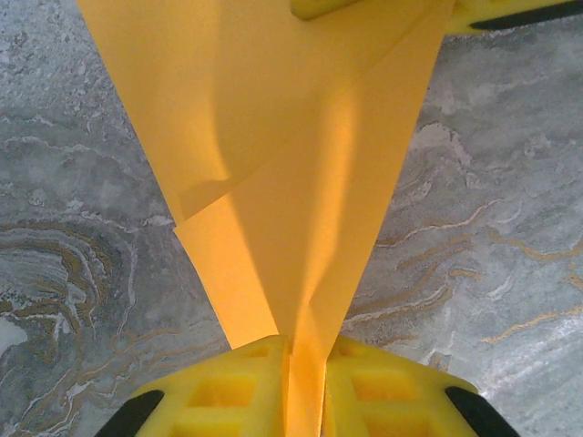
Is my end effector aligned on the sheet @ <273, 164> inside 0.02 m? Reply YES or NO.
NO
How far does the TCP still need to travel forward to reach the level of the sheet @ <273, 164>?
Around 1.4 in to go.
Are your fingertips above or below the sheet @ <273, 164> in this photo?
The fingertips appear below the sheet @ <273, 164> in the photo.
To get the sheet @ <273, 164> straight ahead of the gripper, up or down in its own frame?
It's up.
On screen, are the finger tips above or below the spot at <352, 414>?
The finger tips appear above the spot at <352, 414> in the image.
